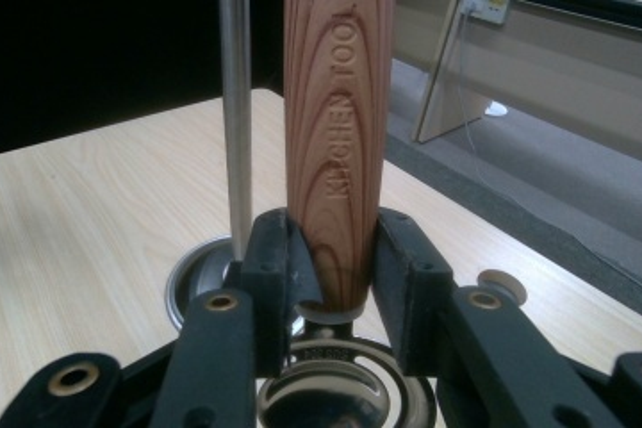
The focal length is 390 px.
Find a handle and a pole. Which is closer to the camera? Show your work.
Handle: at (337, 152), depth ≈ 8.8 cm
Pole: at (236, 123), depth ≈ 27.4 cm
Compare the depths: 8.8 < 27.4
Answer: handle
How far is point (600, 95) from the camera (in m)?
1.229
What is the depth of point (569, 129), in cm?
133.2
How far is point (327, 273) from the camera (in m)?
0.096
